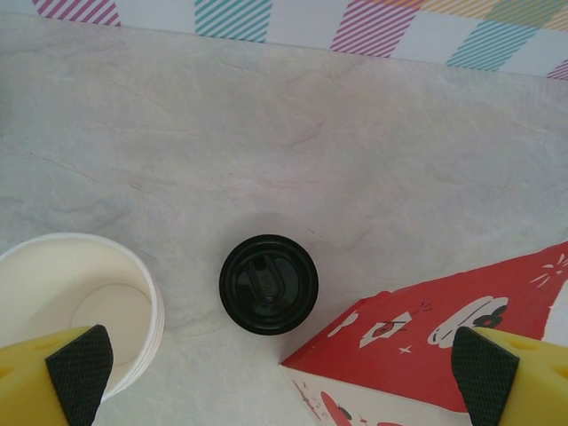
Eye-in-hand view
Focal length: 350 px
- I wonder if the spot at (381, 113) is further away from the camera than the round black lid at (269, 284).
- yes
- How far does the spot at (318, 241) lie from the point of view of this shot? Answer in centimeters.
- about 37.5 cm
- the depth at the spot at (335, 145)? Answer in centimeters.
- about 42.0 cm
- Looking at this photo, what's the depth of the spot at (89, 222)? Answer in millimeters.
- about 336 mm
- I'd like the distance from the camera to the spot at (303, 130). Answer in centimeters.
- about 41.8 cm
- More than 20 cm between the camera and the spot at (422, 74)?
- yes
